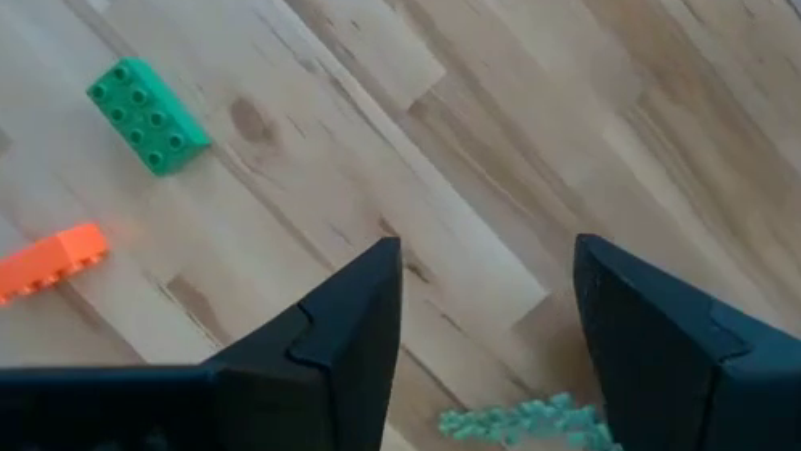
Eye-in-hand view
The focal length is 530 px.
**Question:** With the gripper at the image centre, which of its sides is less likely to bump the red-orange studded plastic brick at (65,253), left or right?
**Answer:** right

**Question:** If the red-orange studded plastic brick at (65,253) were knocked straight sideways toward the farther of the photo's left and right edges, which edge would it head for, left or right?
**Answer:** right

